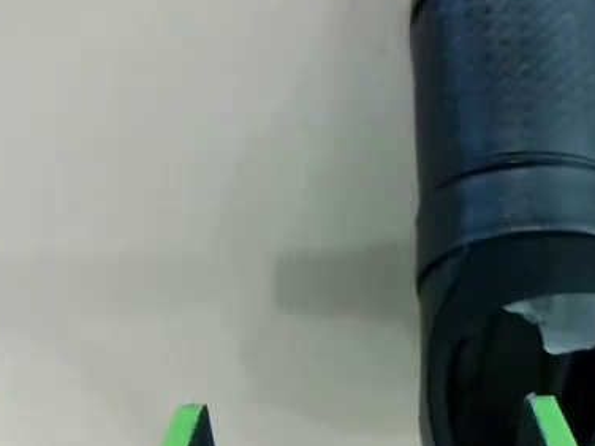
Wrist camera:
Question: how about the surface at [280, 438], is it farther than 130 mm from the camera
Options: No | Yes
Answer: Yes

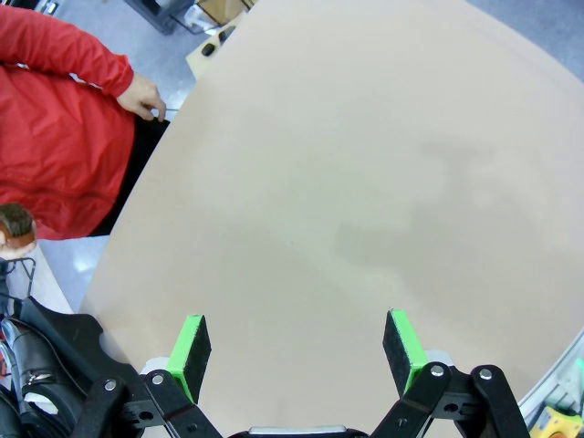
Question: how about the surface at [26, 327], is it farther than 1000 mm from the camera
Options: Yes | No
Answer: No

